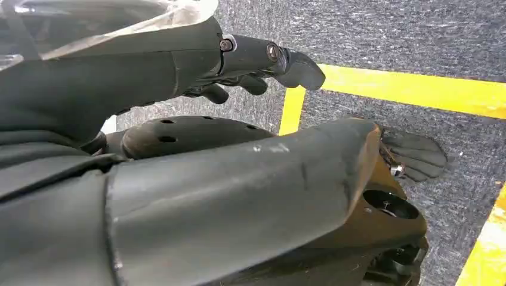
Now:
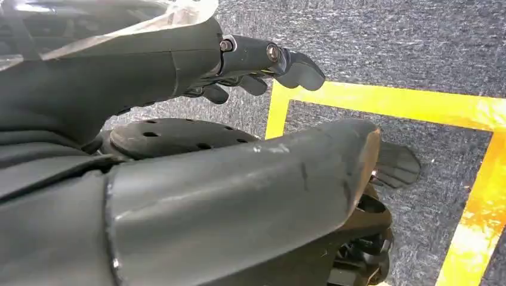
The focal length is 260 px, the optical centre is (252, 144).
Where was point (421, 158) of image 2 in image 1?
[448, 151]
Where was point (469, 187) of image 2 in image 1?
[501, 183]
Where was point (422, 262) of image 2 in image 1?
[444, 258]
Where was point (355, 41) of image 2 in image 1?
[380, 24]
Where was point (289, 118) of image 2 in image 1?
[305, 106]
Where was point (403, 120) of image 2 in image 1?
[430, 110]
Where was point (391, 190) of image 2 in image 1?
[413, 184]
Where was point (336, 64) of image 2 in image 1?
[357, 49]
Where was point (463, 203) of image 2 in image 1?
[493, 199]
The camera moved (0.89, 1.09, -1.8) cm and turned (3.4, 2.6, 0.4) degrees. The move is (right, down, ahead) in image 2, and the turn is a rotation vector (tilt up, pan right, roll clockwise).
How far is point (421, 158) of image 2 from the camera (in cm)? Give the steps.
In image 1: (448, 151)
Lens distortion: small
With the camera's turn undone = (448, 151) rotated by (-3.4, -2.6, -0.4) degrees = (431, 165)
Parallax in x = 431 - 421 = 10 px
Pixels from centre = 431 - 252 = 179 px
Depth = (focal length * move right - pixels from centre * move ahead) / parallax = (260 * 0.89 - 179 * (-1.8)) / 10 = (231.4 - (-322.2)) / 10 = 553.6 / 10 = 55.4 cm
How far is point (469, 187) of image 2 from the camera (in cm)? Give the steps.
In image 1: (501, 183)
Lens distortion: small
With the camera's turn undone = (501, 183) rotated by (-3.4, -2.6, -0.4) degrees = (482, 195)
Parallax in x = 482 - 469 = 13 px
Pixels from centre = 482 - 252 = 230 px
Depth = (focal length * move right - pixels from centre * move ahead) / parallax = (260 * 0.89 - 230 * (-1.8)) / 13 = (231.4 - (-414)) / 13 = 645.4 / 13 = 49.6 cm
